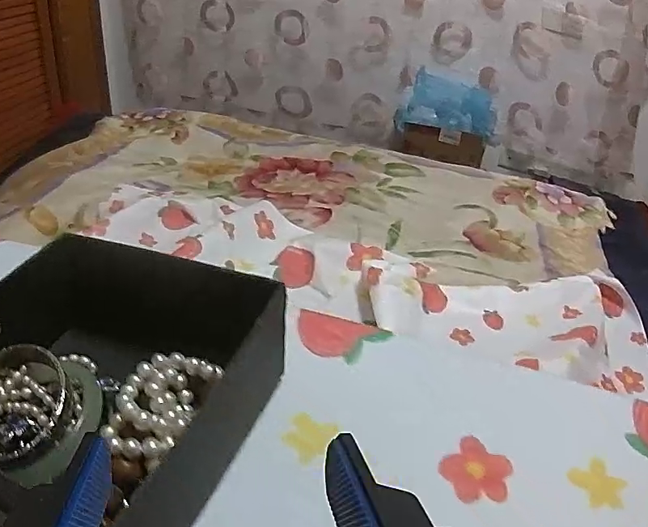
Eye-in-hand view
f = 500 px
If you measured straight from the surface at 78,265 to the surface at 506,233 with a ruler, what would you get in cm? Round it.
93 cm.
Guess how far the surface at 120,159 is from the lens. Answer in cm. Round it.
109 cm.
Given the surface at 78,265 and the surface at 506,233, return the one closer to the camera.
The surface at 78,265.
